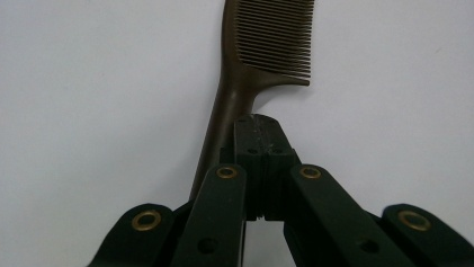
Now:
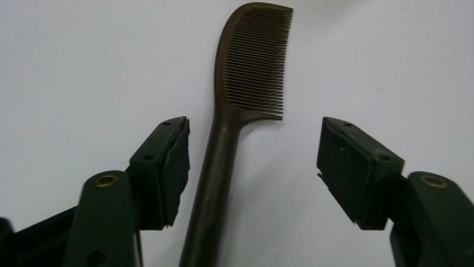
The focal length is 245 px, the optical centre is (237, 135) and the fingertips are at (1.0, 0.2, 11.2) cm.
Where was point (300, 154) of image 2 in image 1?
[332, 131]
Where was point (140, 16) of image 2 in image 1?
out of view
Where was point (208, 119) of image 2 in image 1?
[214, 81]
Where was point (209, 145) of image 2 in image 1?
[216, 113]
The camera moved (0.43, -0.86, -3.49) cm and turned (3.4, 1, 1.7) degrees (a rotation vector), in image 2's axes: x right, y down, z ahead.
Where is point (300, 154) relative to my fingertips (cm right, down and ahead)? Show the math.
Same point in image 1: (332, 131)
Lens distortion: small
Without the rotation = (332, 131) rotated by (-3.4, -1, -1.7) degrees = (327, 143)
Shift in x = 327 - 300 = 27 px
Pixels from centre = 327 - 237 = 90 px
Depth = (focal length · move right - pixels from centre · move ahead) / shift = (245 · 0.43 - 90 · (-3.49)) / 27 = (105.35 - (-314.1)) / 27 = 419.45 / 27 = 15.5 cm
Right of the camera = (x - centre x) · depth / focal length = (300 - 237) · 15.5 / 245 = 4.0 cm
Down from the camera = (y - centre y) · depth / focal length = (154 - 135) · 15.5 / 245 = 1.2 cm
From the fingertips = (right, down, depth) - fingertips = (4.0, 1.2, 15.5) - (1.0, 0.2, 11.2) = (3.0, 1.0, 4.3) cm
Between the fingers? no
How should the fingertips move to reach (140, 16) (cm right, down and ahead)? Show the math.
Same point in image 1: out of view, so can't triangulate
Depth by eye ≈ 19.9 cm
Right of the camera = (x - centre x) · depth / focal length = (140 - 237) · 19.9 / 245 = -7.9 cm
Down from the camera = (y - centre y) · depth / focal length = (16 - 135) · 19.9 / 245 = -9.7 cm
From the fingertips = (right, down, depth) - fingertips = (-7.9, -9.7, 19.9) - (1.0, 0.2, 11.2) = (-8.9, -9.9, 8.7) cm
Between the fingers? no
